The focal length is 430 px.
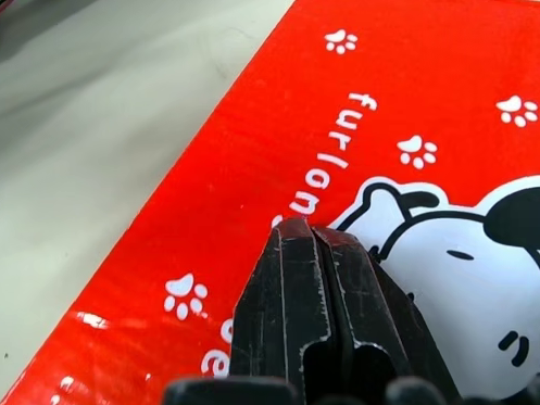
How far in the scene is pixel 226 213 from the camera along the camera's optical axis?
0.12m

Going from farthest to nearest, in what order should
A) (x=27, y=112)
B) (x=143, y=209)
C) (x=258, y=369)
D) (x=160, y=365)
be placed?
(x=27, y=112) > (x=143, y=209) > (x=160, y=365) > (x=258, y=369)

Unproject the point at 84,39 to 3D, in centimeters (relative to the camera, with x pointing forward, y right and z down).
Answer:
(28.0, -11.8, -10.4)

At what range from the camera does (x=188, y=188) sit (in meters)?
0.12

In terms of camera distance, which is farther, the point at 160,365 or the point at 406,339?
the point at 160,365

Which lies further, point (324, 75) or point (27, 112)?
point (27, 112)

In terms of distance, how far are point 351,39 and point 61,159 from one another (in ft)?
0.54

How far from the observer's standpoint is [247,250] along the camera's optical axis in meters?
0.11

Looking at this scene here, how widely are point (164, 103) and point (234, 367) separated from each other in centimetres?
20.2

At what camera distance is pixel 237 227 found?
112 millimetres

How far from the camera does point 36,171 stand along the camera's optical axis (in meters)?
0.23

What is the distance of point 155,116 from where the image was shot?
23.4 centimetres

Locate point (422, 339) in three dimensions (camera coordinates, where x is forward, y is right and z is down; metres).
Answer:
(0.062, 0.022, 0.020)

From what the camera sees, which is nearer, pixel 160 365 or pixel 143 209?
pixel 160 365

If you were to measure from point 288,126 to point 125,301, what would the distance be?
6.5 centimetres

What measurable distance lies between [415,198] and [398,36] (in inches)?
2.37

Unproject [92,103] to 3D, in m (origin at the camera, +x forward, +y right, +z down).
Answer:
(0.246, -0.100, -0.056)

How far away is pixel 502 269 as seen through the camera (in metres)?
0.10

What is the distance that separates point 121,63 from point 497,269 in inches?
9.43

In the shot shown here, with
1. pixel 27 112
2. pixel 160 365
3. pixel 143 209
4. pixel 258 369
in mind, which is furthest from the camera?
pixel 27 112

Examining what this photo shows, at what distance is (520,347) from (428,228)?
32mm

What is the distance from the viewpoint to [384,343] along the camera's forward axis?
59mm

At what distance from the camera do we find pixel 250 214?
0.11m
